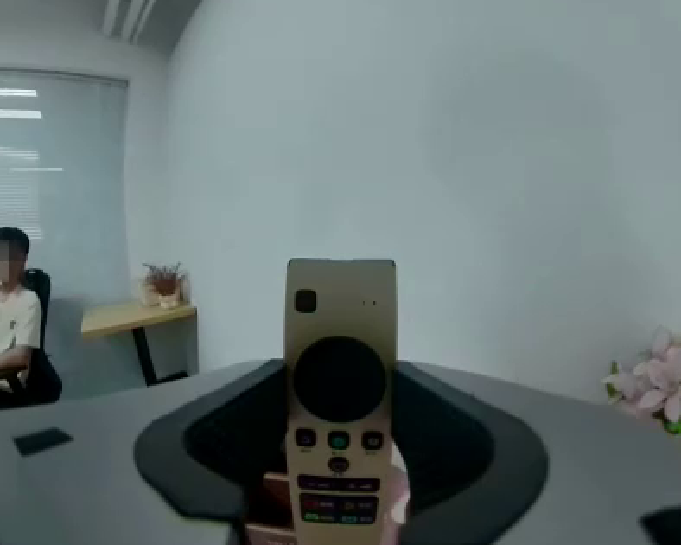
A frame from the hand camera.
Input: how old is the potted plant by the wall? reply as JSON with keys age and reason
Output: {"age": null, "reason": "can't tell a plant's age from a photo"}
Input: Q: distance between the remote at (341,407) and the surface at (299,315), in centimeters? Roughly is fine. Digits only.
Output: 4
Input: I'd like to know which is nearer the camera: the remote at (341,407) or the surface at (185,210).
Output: remote at (341,407)
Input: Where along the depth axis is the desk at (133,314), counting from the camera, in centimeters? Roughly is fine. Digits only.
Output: 124
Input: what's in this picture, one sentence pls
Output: A gripper holds a gold remote control upright over a grey table in a pale-walled room, with pink flowers at the right and a seated person and a potted plant on a wooden table at the left.
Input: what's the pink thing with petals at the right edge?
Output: It's a bunch of pink flowers.
